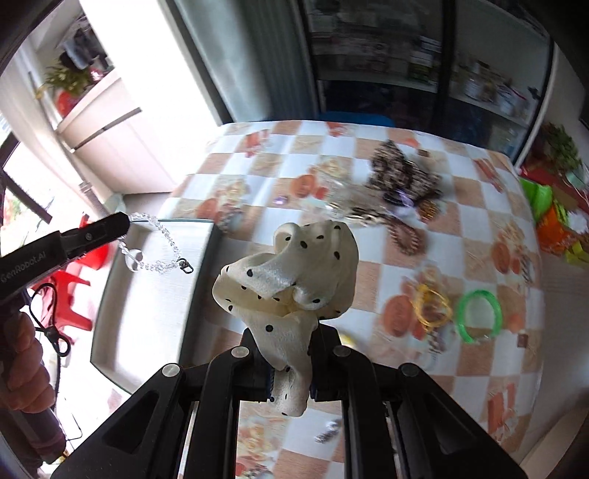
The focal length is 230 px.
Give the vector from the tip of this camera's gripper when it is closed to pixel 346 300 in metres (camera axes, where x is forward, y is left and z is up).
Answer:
(-0.034, -0.024, 0.015)

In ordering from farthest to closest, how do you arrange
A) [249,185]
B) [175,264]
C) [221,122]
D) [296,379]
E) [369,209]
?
[221,122] → [249,185] → [175,264] → [369,209] → [296,379]

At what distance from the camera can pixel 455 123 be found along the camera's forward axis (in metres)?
0.593

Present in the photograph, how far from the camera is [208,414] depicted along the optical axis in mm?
48

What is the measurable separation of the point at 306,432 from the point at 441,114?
95.1 centimetres

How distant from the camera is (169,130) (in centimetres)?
58.8

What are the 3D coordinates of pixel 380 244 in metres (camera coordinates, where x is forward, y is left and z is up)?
(0.296, -0.127, 0.010)

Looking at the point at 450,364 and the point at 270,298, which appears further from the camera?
the point at 450,364

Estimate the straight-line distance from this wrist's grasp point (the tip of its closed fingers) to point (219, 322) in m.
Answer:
0.198

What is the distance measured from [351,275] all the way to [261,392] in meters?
0.059

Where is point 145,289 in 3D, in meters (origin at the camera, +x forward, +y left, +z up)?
(0.331, 0.246, -0.066)

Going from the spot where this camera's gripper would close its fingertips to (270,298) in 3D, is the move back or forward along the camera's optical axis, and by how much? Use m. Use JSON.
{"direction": "back", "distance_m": 0.037}

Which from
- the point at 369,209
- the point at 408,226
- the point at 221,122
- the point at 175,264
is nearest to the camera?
the point at 408,226

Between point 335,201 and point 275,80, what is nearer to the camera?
point 335,201

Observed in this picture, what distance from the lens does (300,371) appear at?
0.251 feet

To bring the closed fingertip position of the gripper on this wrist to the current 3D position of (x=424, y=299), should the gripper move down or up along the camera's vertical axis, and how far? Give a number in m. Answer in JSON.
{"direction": "down", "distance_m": 0.024}

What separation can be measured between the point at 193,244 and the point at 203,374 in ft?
1.025

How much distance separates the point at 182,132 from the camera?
23.16 inches

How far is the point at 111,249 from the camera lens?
1227 mm

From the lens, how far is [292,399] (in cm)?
7.7

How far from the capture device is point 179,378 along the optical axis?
0.204ft

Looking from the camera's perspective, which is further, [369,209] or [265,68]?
[265,68]

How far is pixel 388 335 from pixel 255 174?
0.346 metres

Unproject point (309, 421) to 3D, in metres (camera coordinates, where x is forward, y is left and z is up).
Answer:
(0.213, -0.025, -0.201)

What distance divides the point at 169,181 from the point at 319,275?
4.209ft

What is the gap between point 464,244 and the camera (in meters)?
0.264

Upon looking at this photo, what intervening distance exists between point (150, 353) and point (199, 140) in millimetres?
610
